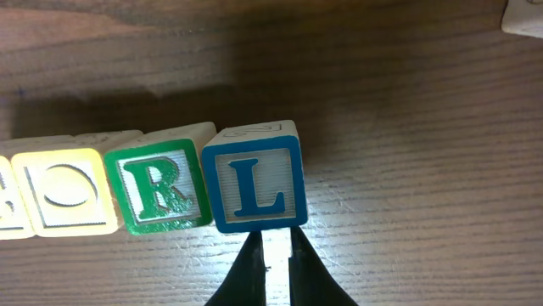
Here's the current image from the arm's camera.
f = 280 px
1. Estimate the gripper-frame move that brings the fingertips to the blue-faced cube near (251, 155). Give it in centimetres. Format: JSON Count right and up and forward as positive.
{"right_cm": -0.5, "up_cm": 3.5, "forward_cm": 0.3}
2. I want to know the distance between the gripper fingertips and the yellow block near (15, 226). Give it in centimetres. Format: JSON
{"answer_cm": 8.6}
